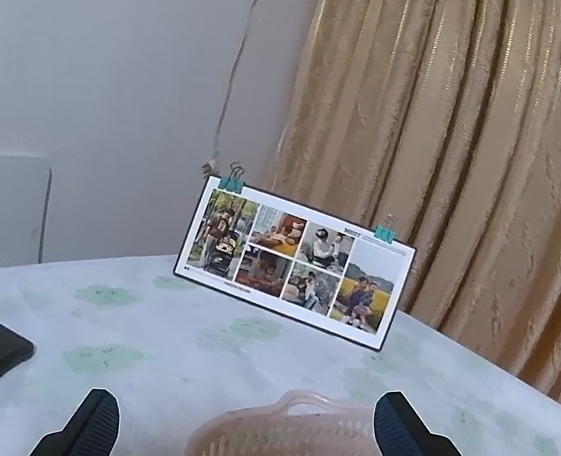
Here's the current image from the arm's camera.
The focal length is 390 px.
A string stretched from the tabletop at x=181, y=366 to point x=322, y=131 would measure 99.4 centimetres.
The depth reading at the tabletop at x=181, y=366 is 30.8 centimetres.
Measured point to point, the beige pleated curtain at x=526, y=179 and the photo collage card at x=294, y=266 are 66.3 centimetres apart.
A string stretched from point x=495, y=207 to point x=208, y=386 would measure 81.8 centimetres.
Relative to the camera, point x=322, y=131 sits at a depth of 118.1 centimetres.
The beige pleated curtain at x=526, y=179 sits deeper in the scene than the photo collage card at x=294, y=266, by 28.8 centimetres.
